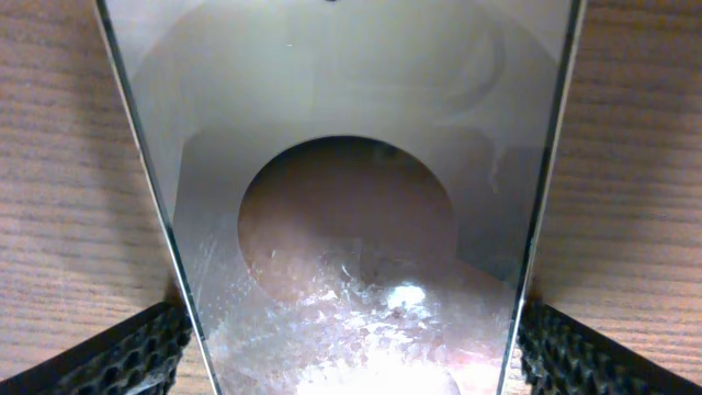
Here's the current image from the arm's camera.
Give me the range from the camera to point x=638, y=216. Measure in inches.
3.2in

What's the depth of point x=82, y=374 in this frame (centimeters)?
6.3cm

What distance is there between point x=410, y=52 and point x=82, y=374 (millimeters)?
82mm

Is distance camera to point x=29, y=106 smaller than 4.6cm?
No

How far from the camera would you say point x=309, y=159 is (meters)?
0.072m

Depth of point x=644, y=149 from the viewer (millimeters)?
73mm

